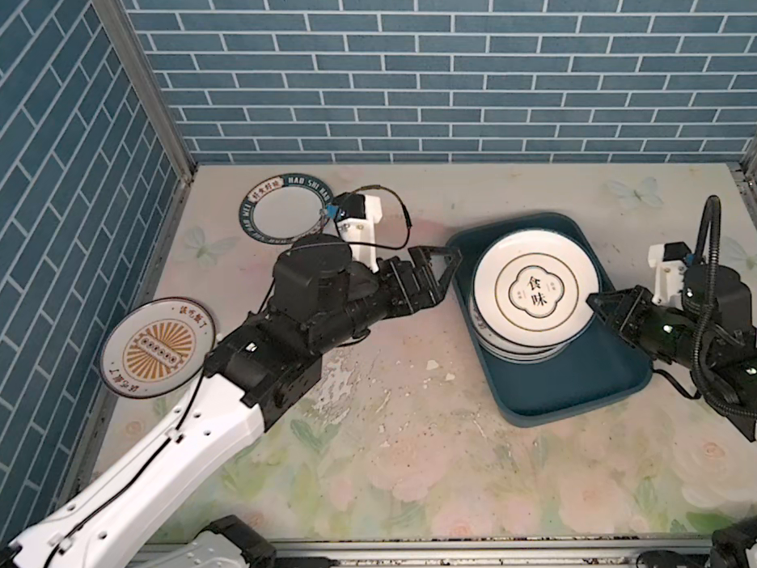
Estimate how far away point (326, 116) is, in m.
1.20
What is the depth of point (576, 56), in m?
1.08
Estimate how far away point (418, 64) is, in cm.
109.6
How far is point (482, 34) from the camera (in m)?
1.05
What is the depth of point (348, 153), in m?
1.27
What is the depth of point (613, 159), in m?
1.29
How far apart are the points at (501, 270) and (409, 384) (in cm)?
24.0
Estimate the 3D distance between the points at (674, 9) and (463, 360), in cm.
69.2
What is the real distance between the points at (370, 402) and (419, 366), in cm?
9.6
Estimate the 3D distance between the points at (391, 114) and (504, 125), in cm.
23.1
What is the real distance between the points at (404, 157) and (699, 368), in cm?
81.1
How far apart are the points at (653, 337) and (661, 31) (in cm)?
59.4
